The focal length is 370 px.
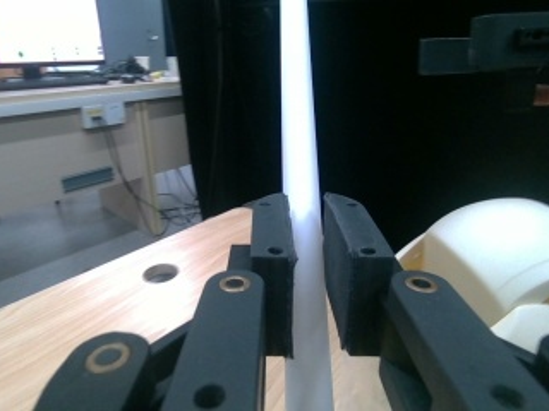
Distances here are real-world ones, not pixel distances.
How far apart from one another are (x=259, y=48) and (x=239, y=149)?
0.42 meters

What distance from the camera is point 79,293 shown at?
49.2cm

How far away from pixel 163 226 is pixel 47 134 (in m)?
0.70

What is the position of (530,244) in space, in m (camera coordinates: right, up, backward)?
(0.146, -0.022, -0.214)

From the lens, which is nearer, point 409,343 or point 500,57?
point 409,343

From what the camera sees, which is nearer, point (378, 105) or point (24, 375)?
point (24, 375)

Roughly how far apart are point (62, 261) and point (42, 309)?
1.33 metres

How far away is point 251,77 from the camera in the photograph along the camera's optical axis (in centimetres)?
147.5

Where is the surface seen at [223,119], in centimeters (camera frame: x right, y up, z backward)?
(-20.7, 35.3, -151.4)

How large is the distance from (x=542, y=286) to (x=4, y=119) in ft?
4.99

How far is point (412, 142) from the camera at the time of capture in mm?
1052

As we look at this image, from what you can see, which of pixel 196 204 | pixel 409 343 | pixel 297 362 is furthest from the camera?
pixel 196 204

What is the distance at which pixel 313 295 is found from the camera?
0.313ft

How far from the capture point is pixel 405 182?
110.8 centimetres

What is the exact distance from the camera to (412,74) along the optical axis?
98.9 centimetres

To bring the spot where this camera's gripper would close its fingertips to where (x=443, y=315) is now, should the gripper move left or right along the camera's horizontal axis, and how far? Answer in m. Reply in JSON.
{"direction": "right", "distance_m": 0.021}

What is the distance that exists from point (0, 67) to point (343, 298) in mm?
1839

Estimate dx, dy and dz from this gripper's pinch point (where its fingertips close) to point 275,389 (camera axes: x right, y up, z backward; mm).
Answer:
(-6, -172, -248)

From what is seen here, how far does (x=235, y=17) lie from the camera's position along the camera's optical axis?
1.40 m

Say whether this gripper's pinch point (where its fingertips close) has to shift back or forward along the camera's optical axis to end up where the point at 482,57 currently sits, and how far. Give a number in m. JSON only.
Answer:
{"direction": "forward", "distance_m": 0.084}

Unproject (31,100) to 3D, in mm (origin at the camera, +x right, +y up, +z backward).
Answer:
(-851, 370, -1277)

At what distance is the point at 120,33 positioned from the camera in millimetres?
3114

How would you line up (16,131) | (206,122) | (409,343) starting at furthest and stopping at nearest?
(206,122) → (16,131) → (409,343)

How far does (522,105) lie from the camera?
0.27 metres

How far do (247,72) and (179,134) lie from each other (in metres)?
0.49

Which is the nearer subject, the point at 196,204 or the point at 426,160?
the point at 426,160

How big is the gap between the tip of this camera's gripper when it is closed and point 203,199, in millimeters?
1599
